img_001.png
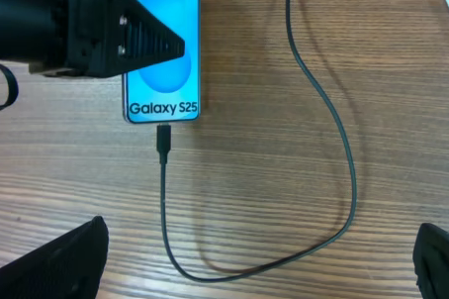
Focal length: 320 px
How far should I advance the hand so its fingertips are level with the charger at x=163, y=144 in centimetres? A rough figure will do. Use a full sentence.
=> Moving straight along its axis, the tool tip reaches the level of the charger at x=163, y=144 after 19 cm.
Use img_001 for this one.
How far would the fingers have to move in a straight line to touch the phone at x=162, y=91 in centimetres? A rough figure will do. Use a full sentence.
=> The straight-line distance between the gripper tips and the phone at x=162, y=91 is 20 cm.
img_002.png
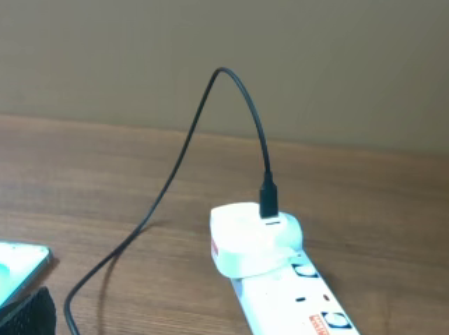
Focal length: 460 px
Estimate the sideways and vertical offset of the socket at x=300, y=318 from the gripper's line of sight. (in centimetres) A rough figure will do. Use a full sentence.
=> The in-plane displacement between the gripper axis and the socket at x=300, y=318 amounts to 2 cm to the right and 16 cm down.
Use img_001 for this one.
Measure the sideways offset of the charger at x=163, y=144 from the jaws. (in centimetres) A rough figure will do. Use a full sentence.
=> The side offset from the fingertips to the charger at x=163, y=144 works out to 9 cm to the left.
